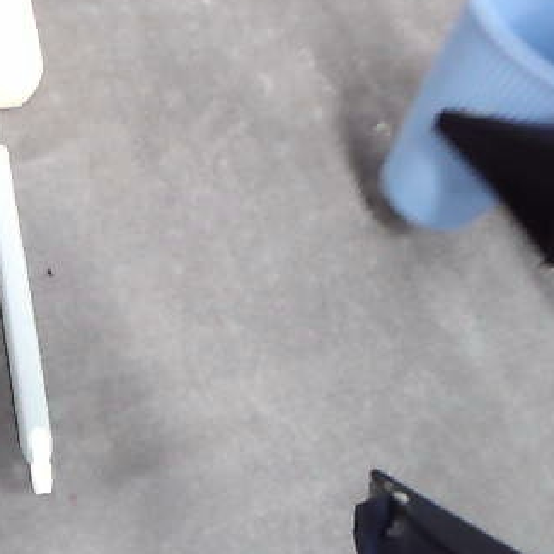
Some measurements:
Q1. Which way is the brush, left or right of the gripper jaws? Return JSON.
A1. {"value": "left"}

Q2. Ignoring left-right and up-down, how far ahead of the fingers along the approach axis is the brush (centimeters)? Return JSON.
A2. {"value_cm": 21}

